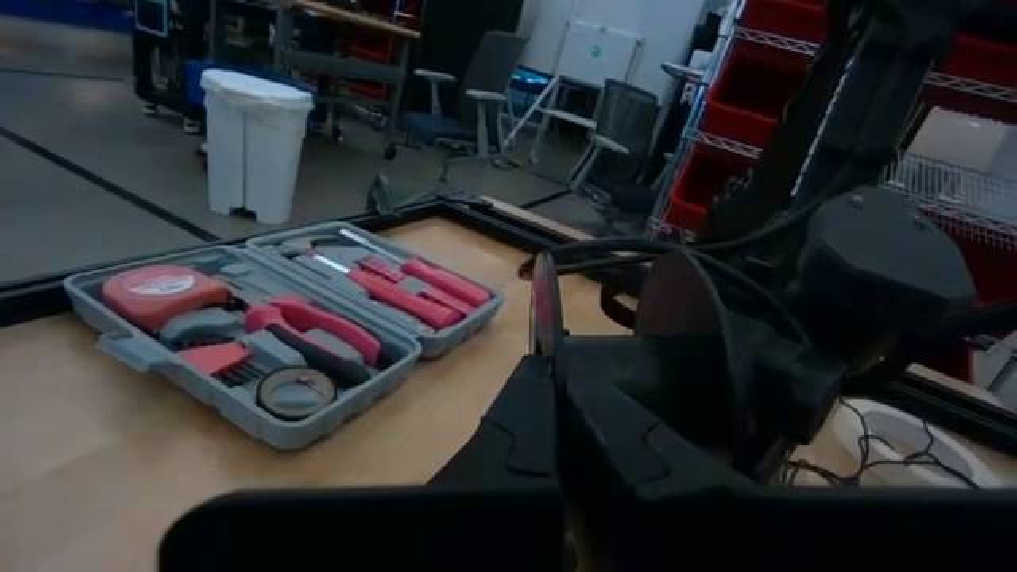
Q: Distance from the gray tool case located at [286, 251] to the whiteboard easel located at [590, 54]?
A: 4718 millimeters
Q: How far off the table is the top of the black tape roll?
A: 21 millimeters
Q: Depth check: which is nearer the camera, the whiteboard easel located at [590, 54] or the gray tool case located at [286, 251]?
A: the gray tool case
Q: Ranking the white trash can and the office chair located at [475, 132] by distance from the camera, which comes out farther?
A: the office chair
